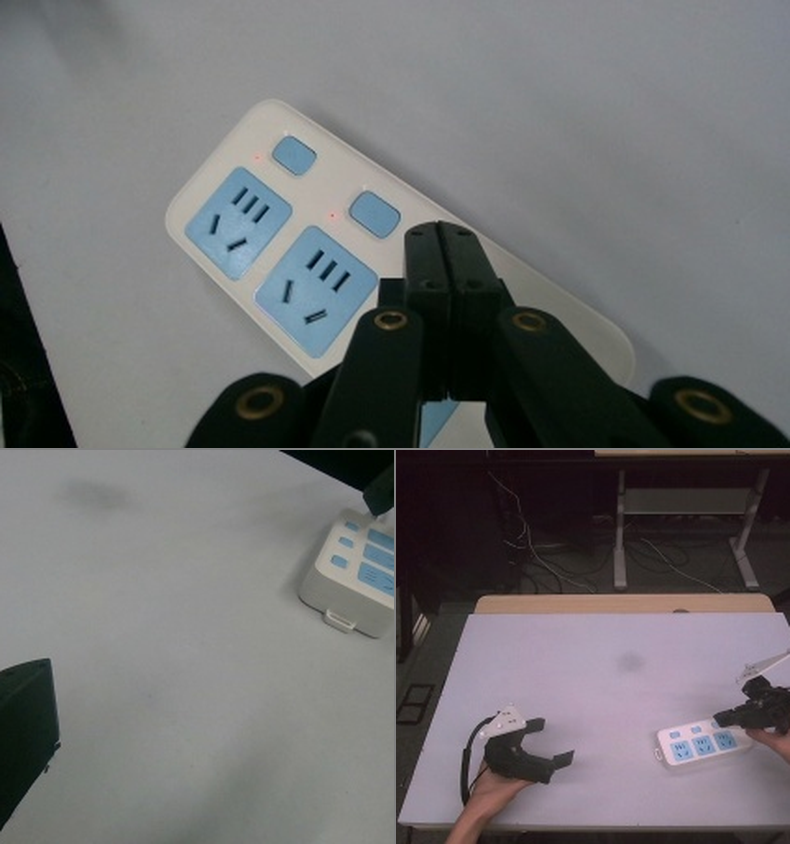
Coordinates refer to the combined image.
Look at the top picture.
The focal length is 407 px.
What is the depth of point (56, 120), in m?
0.236
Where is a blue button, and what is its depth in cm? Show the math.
Position in the image: (375, 212)
Edge pixels: (356, 200), (394, 228)
Size in the image = √((394 − 356)² + (228 − 200)²) = 47 px
Real size ≈ 1.7 cm
Depth = focal length × real size ÷ size in the image = 407 × 1.7 ÷ 47 = 14.7 cm
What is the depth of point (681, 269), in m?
0.140
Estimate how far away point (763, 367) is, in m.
0.127
